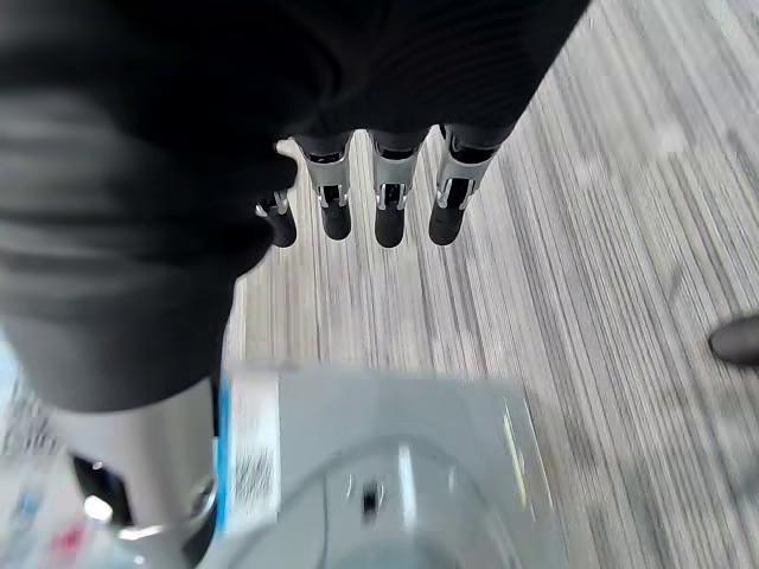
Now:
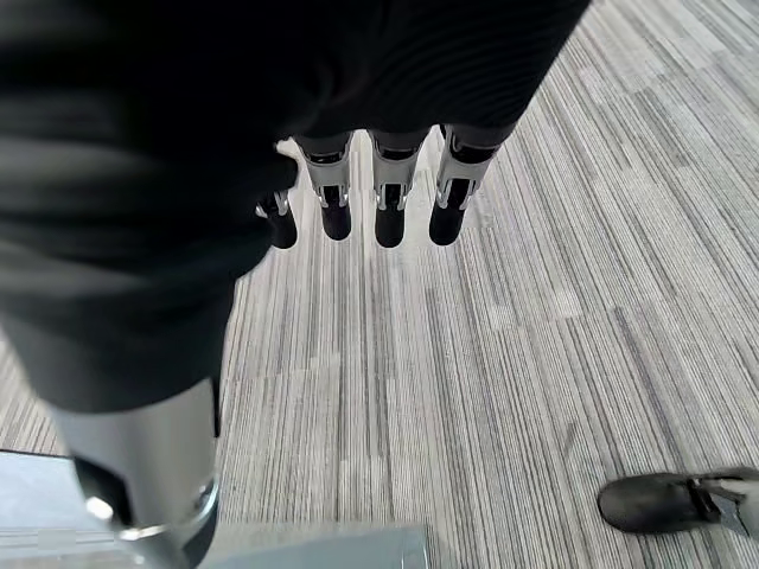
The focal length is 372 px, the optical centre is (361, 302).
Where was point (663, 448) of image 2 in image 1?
out of view
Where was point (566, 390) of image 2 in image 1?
[669, 233]
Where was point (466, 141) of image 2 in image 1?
on the gripper
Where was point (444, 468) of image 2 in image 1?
[536, 333]
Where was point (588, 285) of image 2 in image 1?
[694, 108]
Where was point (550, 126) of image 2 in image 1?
out of view
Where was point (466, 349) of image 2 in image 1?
[551, 214]
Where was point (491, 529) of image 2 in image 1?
[591, 379]
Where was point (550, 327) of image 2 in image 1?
[649, 168]
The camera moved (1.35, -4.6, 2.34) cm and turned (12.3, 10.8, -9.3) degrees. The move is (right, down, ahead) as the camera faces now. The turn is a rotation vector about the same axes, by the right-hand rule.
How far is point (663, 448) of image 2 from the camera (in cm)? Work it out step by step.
Match in image 1: out of view, so can't triangulate
Estimated depth: about 48.7 cm
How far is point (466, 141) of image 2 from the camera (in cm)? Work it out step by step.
Match in image 1: it moves with the camera, so can't triangulate
Estimated depth: about 11.5 cm
